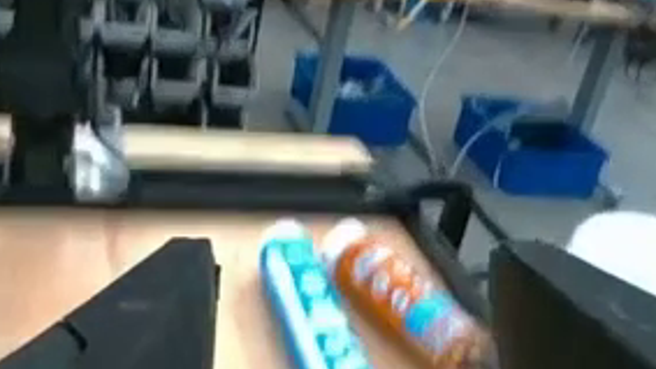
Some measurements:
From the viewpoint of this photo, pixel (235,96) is 240.3 cm away.
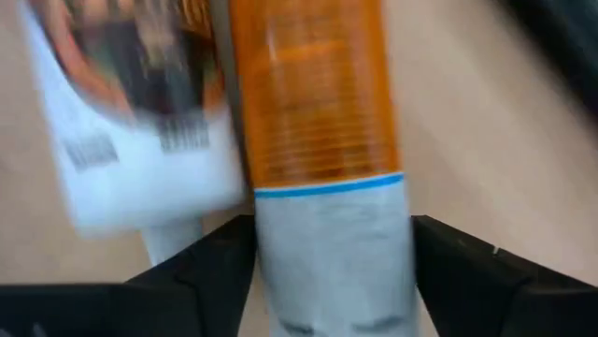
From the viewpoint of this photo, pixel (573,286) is 5.4 cm away.
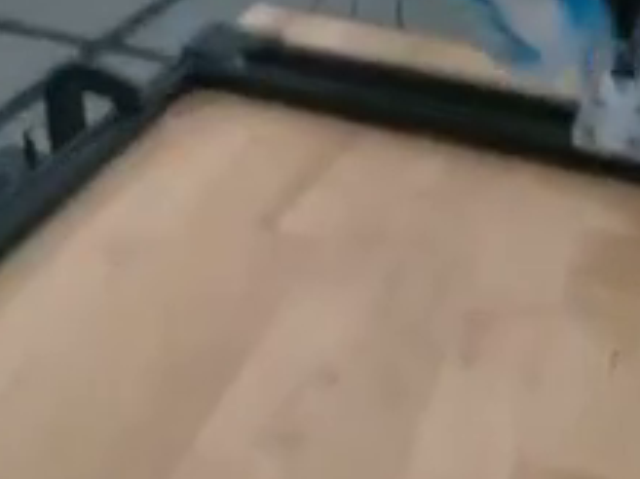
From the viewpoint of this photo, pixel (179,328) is 49.4 cm away.
